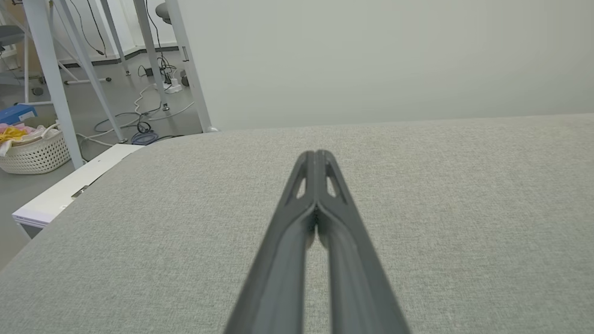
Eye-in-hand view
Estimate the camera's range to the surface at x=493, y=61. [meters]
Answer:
About 0.591 m
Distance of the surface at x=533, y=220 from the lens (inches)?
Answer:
About 10.2 in
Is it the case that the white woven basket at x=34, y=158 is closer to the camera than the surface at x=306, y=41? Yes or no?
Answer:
No
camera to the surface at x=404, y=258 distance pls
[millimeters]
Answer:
About 246 mm
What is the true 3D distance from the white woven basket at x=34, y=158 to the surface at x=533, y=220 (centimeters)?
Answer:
About 152.4 cm
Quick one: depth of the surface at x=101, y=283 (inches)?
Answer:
About 10.7 in
